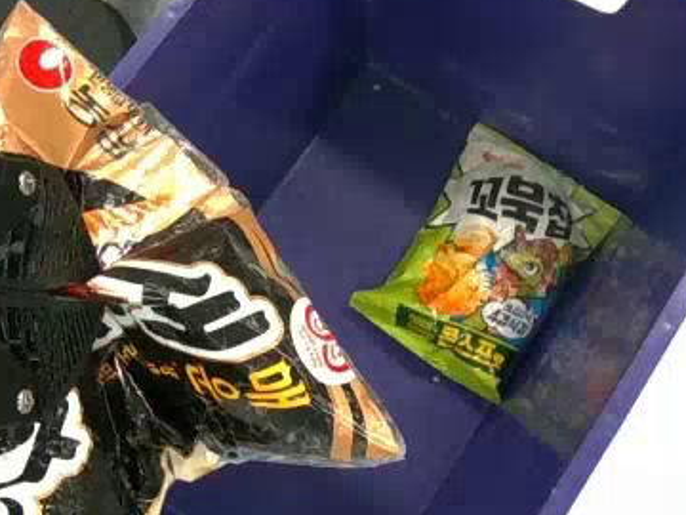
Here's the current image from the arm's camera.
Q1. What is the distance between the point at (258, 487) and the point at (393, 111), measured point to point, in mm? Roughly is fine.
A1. 215 mm.

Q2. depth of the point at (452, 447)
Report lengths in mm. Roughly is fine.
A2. 377 mm.

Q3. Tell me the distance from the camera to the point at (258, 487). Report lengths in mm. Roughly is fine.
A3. 376 mm.

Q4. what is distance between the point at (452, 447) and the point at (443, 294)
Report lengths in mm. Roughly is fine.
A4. 78 mm.

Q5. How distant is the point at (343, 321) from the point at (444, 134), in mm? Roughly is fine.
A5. 118 mm.

